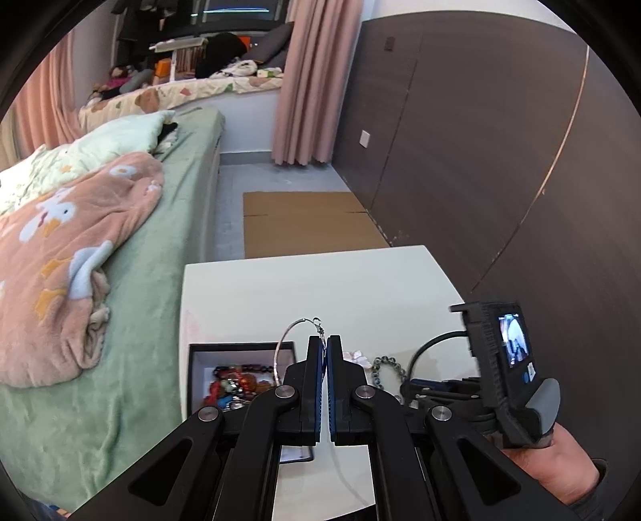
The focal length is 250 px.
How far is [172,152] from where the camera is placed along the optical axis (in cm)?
63.7

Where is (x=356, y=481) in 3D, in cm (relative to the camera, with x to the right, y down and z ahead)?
(3.4, 20.6, 18.8)

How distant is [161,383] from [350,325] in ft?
0.827

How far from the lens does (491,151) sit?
0.549 meters

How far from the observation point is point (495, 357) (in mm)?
137

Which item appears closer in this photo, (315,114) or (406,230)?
(406,230)

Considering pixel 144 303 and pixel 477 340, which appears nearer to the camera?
pixel 477 340

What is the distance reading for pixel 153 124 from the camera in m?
0.556

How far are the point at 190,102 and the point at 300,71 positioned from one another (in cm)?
70.3

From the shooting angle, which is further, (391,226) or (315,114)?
(315,114)

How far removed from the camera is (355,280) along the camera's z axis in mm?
378

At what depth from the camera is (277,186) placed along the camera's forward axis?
4.564 feet

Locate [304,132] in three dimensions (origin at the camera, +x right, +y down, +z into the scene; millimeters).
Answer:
(-117, -935, 1383)

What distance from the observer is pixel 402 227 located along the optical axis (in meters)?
1.063

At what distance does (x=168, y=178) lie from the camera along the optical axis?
1.693ft

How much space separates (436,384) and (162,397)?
0.308 m

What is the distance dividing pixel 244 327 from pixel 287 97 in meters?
1.431

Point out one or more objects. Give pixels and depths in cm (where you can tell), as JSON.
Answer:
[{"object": "black jewelry box", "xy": [198, 374], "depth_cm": 21.1}, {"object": "peach blanket", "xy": [72, 240]}, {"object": "bracelet", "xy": [386, 367]}, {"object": "thin silver hoop earring", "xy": [289, 334]}, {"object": "dark wall", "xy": [500, 160], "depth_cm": 52.7}]
